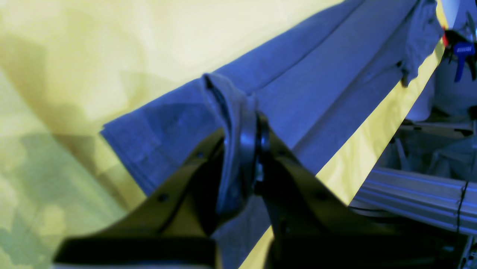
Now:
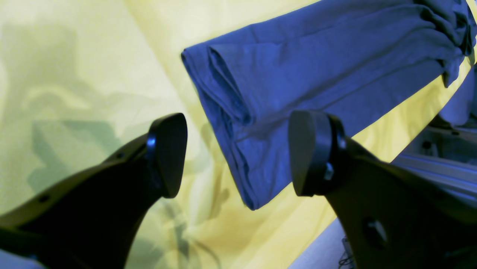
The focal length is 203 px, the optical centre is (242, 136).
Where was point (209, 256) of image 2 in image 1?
out of view
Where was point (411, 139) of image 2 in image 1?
[378, 155]
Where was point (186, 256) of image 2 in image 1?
out of view
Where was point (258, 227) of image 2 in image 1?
out of view
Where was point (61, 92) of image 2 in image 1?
out of view
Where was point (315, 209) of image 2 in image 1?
hidden
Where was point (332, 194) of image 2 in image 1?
on the gripper
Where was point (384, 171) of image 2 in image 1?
on the gripper
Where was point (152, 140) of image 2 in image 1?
moved
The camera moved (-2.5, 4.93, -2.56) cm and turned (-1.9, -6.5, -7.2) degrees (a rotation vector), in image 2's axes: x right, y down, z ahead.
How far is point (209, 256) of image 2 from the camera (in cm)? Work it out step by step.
In image 1: out of view, so can't triangulate
Estimated depth ≈ 20.5 cm
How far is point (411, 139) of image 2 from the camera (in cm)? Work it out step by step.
In image 1: (378, 155)
Lens distortion: small
With the camera's turn undone = (378, 155) rotated by (1.9, 6.5, 7.2) degrees = (410, 169)
Disparity in y = 169 - 139 = 30 px
Pixels from centre = 169 - 136 = 33 px
Depth = (focal length * move down - pixels from centre * move ahead) / disparity = (203 * 4.93 - 33 * (-2.56)) / 30 = (1000.79 - (-84.48)) / 30 = 1085.27 / 30 = 36.2 cm
